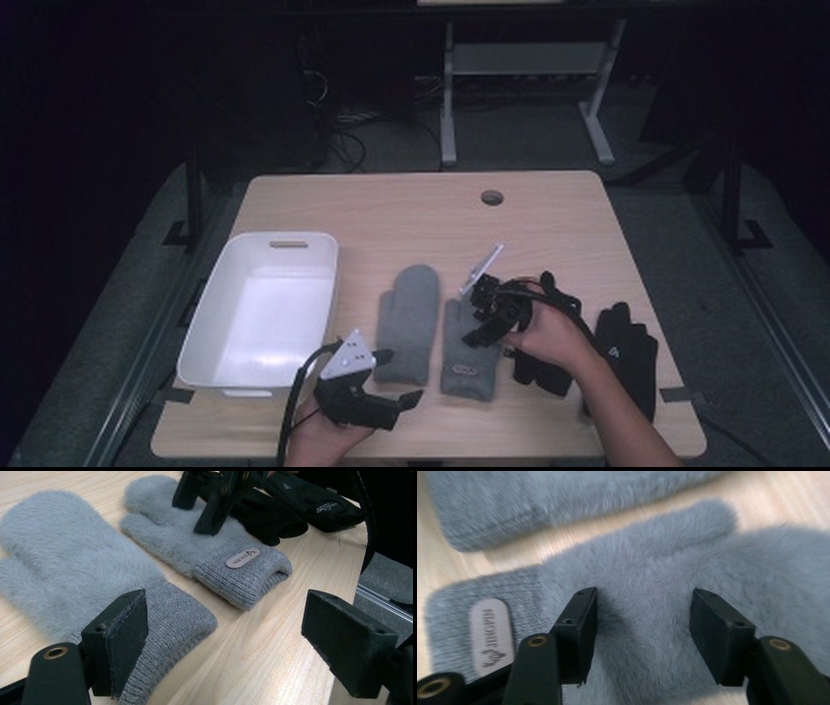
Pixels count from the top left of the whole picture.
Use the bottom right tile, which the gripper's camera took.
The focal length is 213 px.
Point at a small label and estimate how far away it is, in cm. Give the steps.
Location: (490, 636)
Opposite edges: (471, 638), (511, 634)
Apparent size = sqrt((511 - 471)^2 + (638 - 634)^2) = 40 px
Real size: about 1.8 cm
Depth = focal length * real size / apparent size = 213 * 1.8 / 40 = 9.6 cm
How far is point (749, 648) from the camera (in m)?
0.066
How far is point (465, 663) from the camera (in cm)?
9.7
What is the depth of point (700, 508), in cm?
10.4
